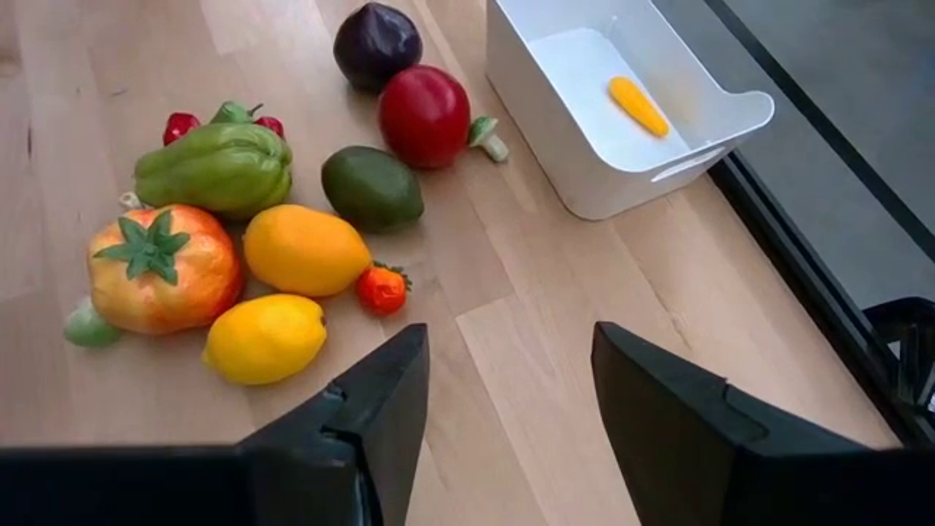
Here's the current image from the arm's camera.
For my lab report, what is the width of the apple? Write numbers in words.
sixty-five millimetres
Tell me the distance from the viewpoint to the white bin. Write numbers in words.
four hundred eight millimetres
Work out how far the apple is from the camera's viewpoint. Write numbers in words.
three hundred twenty-seven millimetres
